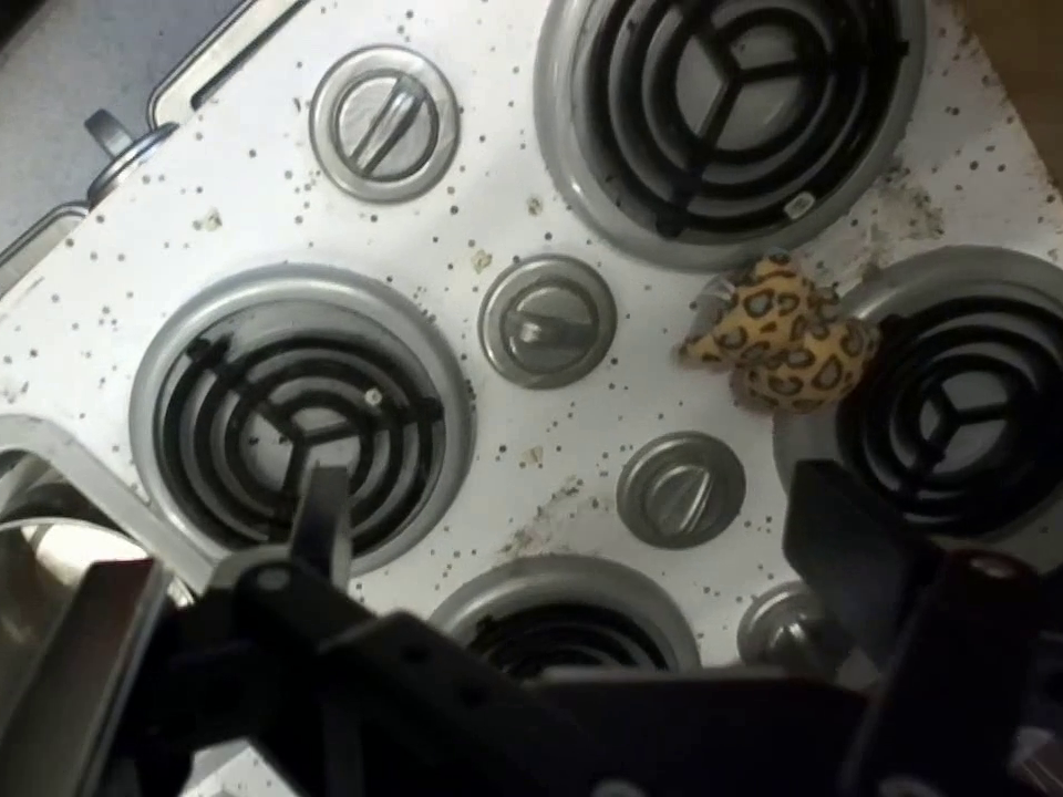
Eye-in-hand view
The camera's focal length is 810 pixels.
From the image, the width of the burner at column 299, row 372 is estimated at 132 millimeters.
